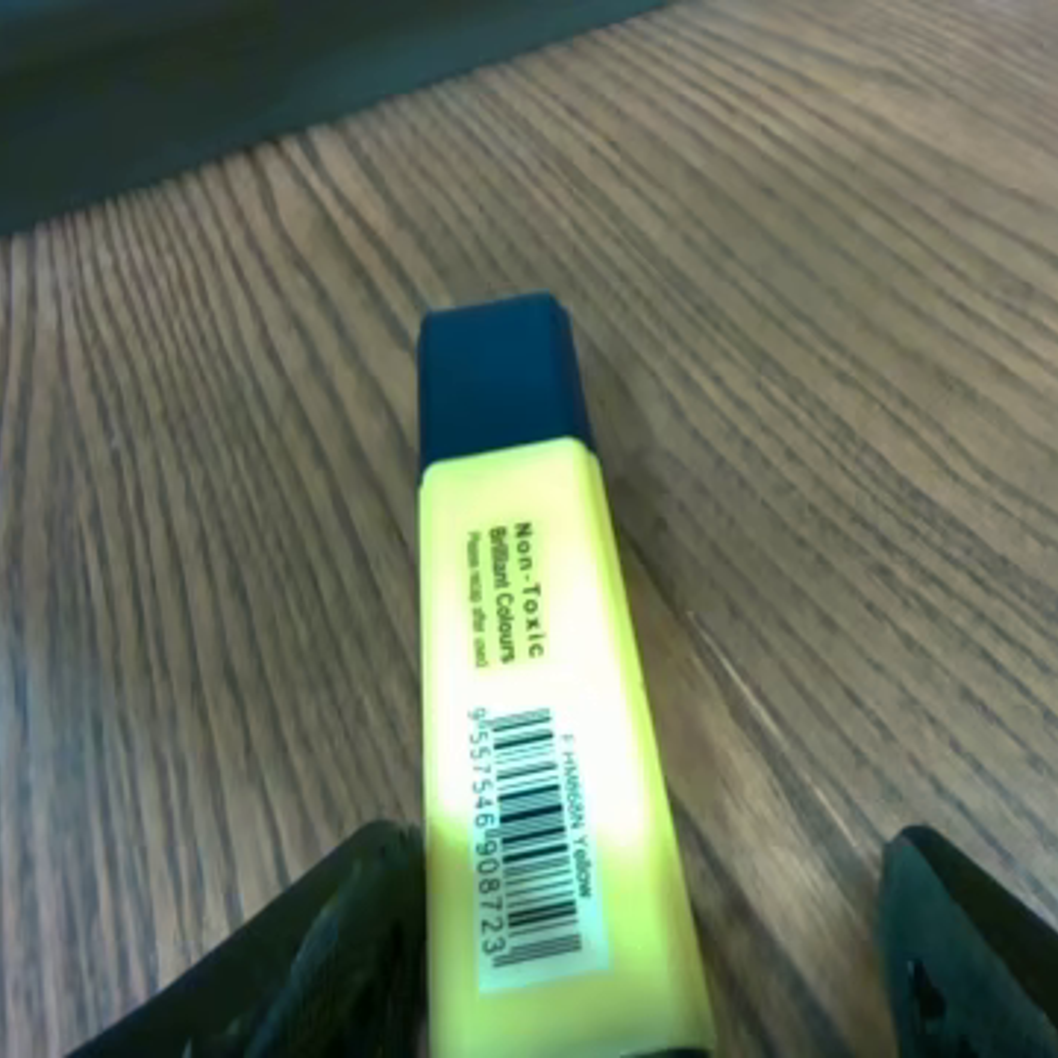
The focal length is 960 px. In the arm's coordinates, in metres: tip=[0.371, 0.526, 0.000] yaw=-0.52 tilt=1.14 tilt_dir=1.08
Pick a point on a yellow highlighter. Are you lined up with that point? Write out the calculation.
Yellow highlighter: pixel (565, 974)
Where the gripper would land, going straight down: (657, 874)
Gap right in the picture ≈ -0.007 m
Gap up in the picture ≈ -0.011 m
Picture right, in the arm's axes = (cos(yaw), sin(yaw)) = (cos(-0.52), sin(-0.52)) = (0.868, -0.497)
Picture up, in the arm's axes = (-sin(yaw), cos(yaw)) = (0.497, 0.868)
Move = gap right × picture right + gap up × picture up = -0.007 × (0.868, -0.497) + (-0.011) × (0.497, 0.868) = (-0.012, -0.006) m
New position = tip + move = (0.371, 0.526) + (-0.012, -0.006) = (0.359, 0.520) m
Length of the move = √((-0.012)² + (-0.006)²) = 0.013 m
Lined up (within 0.02 m)? 0.013 < 0.02, so yes
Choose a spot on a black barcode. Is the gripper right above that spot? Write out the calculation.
Black barcode: pixel (533, 827)
Where the gripper would land, going straight down: (657, 874)
Gap right in the picture ≈ -0.012 m
Gap up in the picture ≈ 0.002 m
Picture right, in the arm's axes = (cos(yaw), sin(yaw)) = (cos(-0.52), sin(-0.52)) = (0.868, -0.497)
Picture up, in the arm's axes = (-sin(yaw), cos(yaw)) = (0.497, 0.868)
Move = gap right × picture right + gap up × picture up = -0.012 × (0.868, -0.497) + 0.002 × (0.497, 0.868) = (-0.009, 0.008) m
New position = tip + move = (0.371, 0.526) + (-0.009, 0.008) = (0.362, 0.534) m
Length of the move = √((-0.009)² + 0.008²) = 0.012 m
Lined up (within 0.02 m)? 0.012 < 0.02, so yes
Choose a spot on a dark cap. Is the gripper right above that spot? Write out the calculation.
Dark cap: pixel (501, 380)
Where the gripper would land, going straight down: (657, 874)
Gap right in the picture ≈ -0.022 m
Gap up in the picture ≈ 0.068 m
Picture right, in the arm's axes = (cos(yaw), sin(yaw)) = (cos(-0.52), sin(-0.52)) = (0.868, -0.497)
Picture up, in the arm's axes = (-sin(yaw), cos(yaw)) = (0.497, 0.868)
Move = gap right × picture right + gap up × picture up = -0.022 × (0.868, -0.497) + 0.068 × (0.497, 0.868) = (0.015, 0.070) m
New position = tip + move = (0.371, 0.526) + (0.015, 0.070) = (0.386, 0.596) m
Length of the move = √(0.015² + 0.070²) = 0.072 m
Lined up (within 0.02 m)? 0.072 ≥ 0.02, so no
